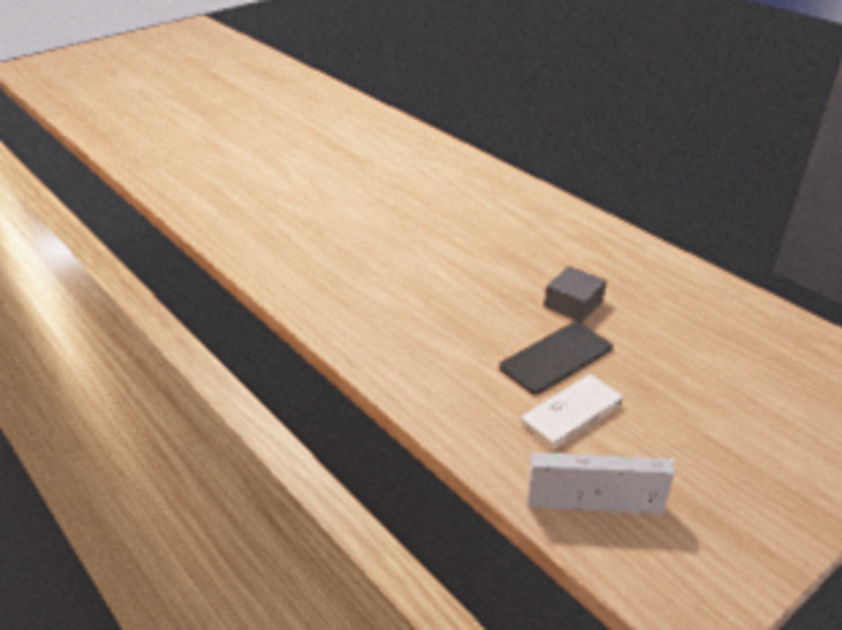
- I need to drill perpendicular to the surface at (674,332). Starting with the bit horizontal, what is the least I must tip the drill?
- 90 deg
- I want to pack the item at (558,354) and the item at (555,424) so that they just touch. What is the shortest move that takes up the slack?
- 2.3 centimeters
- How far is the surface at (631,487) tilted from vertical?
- 0 deg
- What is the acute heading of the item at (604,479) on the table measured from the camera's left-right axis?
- 4 deg
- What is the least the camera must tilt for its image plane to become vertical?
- 37 deg
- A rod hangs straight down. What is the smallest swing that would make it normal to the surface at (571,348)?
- 1 deg
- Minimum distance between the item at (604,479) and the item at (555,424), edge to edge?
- 6.4 centimeters
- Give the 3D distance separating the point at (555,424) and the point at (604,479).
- 12.2 centimeters
